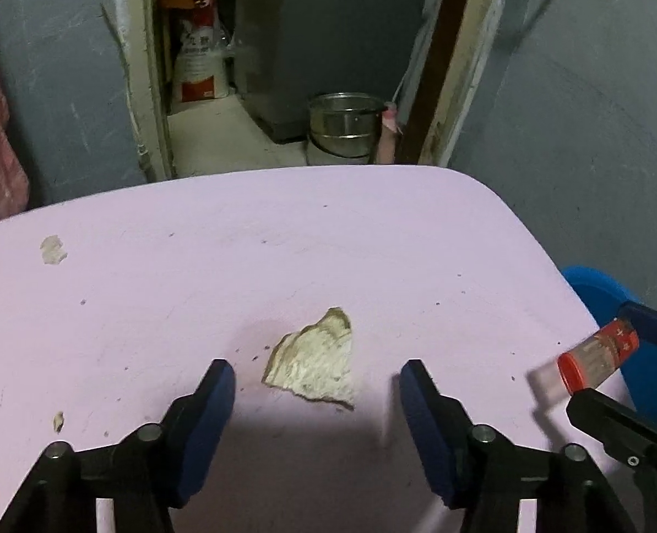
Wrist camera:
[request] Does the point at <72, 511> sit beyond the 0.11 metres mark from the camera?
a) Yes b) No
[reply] b)
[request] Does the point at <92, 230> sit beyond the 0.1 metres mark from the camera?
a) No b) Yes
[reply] b)
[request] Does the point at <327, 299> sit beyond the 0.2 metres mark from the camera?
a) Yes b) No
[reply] b)
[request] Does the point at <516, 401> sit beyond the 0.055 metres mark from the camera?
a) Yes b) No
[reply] a)
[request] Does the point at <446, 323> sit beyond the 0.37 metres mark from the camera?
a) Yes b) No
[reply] b)
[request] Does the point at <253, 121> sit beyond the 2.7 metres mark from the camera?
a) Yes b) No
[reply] b)
